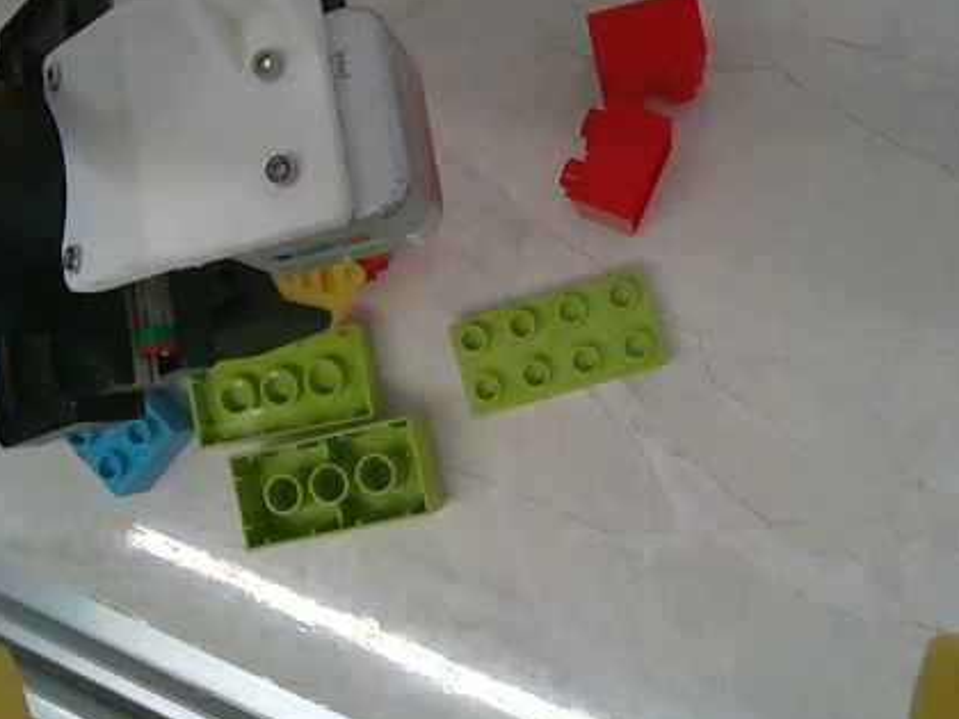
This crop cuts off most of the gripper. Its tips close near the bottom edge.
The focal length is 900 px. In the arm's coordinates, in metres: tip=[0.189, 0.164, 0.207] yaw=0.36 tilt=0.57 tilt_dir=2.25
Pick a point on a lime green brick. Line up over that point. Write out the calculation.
Lime green brick: pixel (565, 341)
Where the gripper would land: (587, 506)
Error right in the picture ≈ -0.005 m
Error up in the picture ≈ 0.052 m
Picture right, in the arm's axes = (cos(yaw), sin(yaw)) = (cos(0.36), sin(0.36)) = (0.936, 0.352)
Picture up, in the arm's axes = (-sin(yaw), cos(yaw)) = (-0.352, 0.936)
Move = error right × picture right + error up × picture up = -0.005 × (0.936, 0.352) + 0.052 × (-0.352, 0.936) = (-0.023, 0.047) m
New position = tip + move = (0.189, 0.164) + (-0.023, 0.047) = (0.166, 0.211) m
Distance to move = √((-0.023)² + 0.047²) = 0.052 m
Lined up before the move (within 0.02 m)? 0.052 ≥ 0.02, so no
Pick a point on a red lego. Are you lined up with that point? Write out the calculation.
Red lego: pixel (610, 186)
Where the gripper would land: (587, 506)
Error right in the picture ≈ 0.011 m
Error up in the picture ≈ 0.095 m
Picture right, in the arm's axes = (cos(yaw), sin(yaw)) = (cos(0.36), sin(0.36)) = (0.936, 0.352)
Picture up, in the arm's axes = (-sin(yaw), cos(yaw)) = (-0.352, 0.936)
Move = error right × picture right + error up × picture up = 0.011 × (0.936, 0.352) + 0.095 × (-0.352, 0.936) = (-0.023, 0.093) m
New position = tip + move = (0.189, 0.164) + (-0.023, 0.093) = (0.166, 0.257) m
Distance to move = √((-0.023)² + 0.093²) = 0.096 m
Lined up (within 0.02 m)? 0.096 ≥ 0.02, so no
